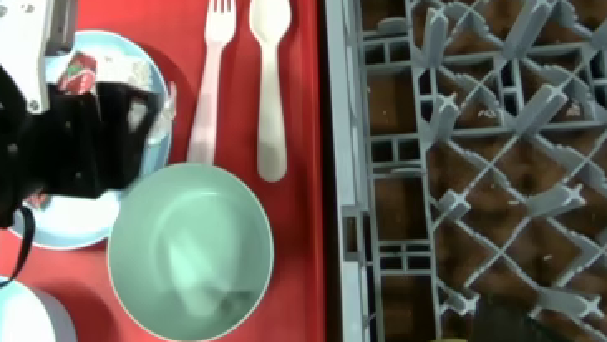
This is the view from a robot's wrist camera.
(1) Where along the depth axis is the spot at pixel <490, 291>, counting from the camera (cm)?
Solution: Depth: 36.3 cm.
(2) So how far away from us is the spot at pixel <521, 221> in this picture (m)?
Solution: 0.362 m, roughly.
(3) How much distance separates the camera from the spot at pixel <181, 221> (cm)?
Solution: It's roughly 40.8 cm from the lens.
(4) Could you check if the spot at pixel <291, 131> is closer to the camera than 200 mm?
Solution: no
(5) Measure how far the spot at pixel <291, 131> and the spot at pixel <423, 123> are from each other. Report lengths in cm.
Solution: I get 9.3 cm.
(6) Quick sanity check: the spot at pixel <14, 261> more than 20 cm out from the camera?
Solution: yes
